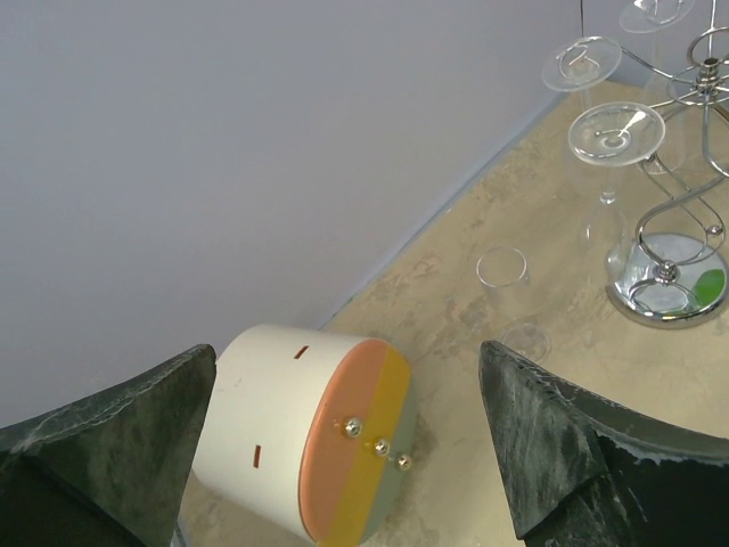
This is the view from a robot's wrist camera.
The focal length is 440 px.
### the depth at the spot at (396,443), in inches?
Roughly 21.9 inches

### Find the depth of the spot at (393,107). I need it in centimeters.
Roughly 69.2 centimeters

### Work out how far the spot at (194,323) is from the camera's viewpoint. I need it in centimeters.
Roughly 66.6 centimeters

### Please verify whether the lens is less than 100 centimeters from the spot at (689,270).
Yes

